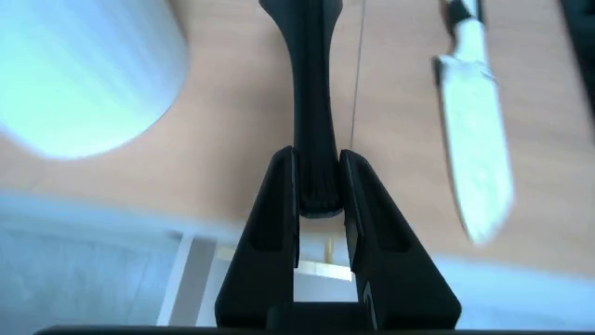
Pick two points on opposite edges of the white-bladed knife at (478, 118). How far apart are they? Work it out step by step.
Real size ≈ 5.3 cm
Endpoints: (442, 125), (501, 115)
Size in the image = √((501 - 442)² + (125 - 115)²) = 60 px
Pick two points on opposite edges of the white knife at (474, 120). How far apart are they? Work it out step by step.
Real size ≈ 5.3 cm
Endpoints: (442, 125), (501, 116)
Size in the image = √((501 - 442)² + (125 - 116)²) = 60 px
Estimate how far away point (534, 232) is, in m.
0.223
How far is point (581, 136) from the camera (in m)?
0.258
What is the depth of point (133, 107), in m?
0.257
